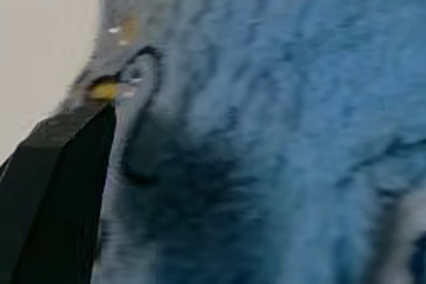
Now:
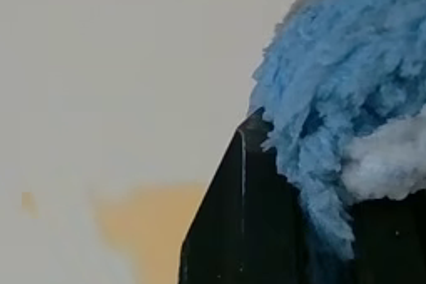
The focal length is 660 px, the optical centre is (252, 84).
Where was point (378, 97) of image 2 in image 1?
moved
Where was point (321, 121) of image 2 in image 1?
moved
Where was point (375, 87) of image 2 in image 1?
moved
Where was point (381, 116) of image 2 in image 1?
moved
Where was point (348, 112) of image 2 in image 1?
moved
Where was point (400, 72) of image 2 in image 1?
moved
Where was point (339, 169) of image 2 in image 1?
moved
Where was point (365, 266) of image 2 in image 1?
on the gripper
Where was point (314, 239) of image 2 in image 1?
on the gripper
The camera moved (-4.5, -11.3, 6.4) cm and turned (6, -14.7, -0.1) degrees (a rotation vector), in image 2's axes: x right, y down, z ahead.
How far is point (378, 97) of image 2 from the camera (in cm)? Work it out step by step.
In image 1: it moved, so can't triangulate
Depth by eye ≈ 9.6 cm
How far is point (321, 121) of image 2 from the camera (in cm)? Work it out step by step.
In image 1: it moved, so can't triangulate
Depth by eye ≈ 9.8 cm
